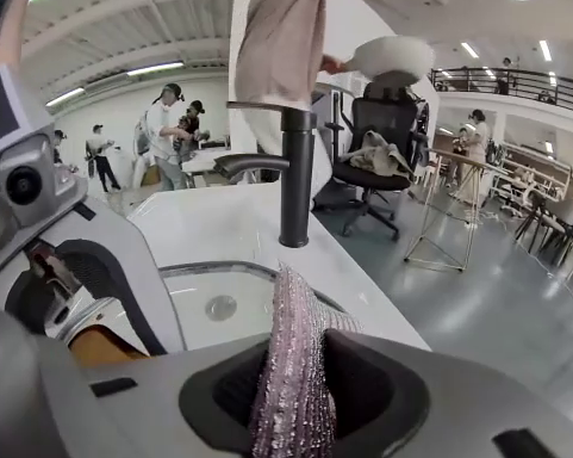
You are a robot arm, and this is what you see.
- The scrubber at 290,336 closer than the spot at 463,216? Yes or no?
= Yes
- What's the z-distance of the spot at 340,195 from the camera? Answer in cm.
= 158.0
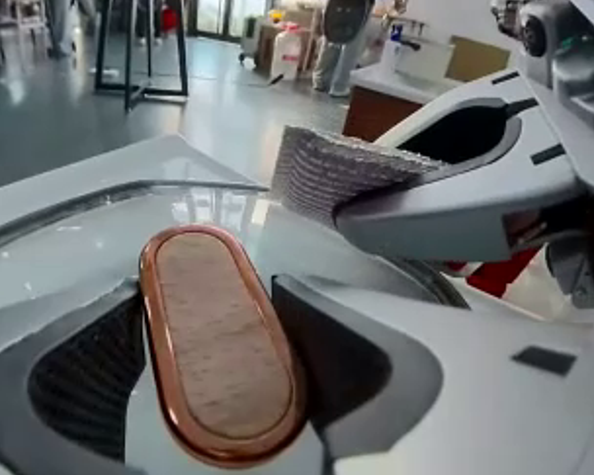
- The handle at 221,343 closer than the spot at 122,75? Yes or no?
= Yes
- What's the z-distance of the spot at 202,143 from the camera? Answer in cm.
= 130.4
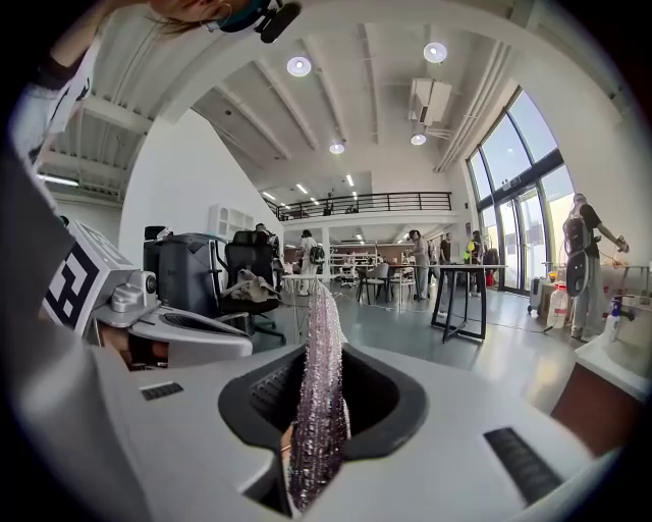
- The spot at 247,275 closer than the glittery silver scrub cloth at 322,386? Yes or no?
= No
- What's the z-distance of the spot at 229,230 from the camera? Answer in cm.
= 259.4
